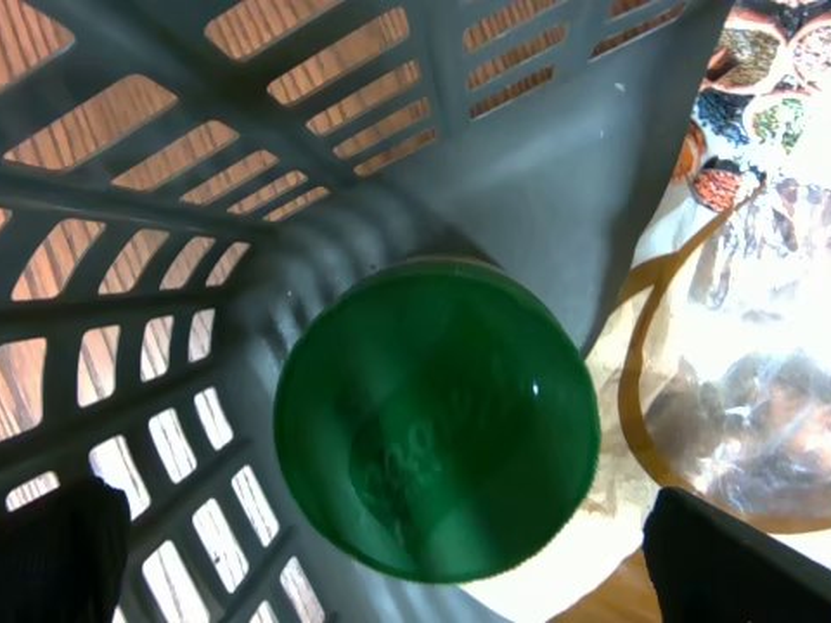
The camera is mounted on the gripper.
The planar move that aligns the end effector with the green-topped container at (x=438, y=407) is 0.5 in to the right and 0.2 in up.
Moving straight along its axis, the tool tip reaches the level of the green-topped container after 0.9 in.
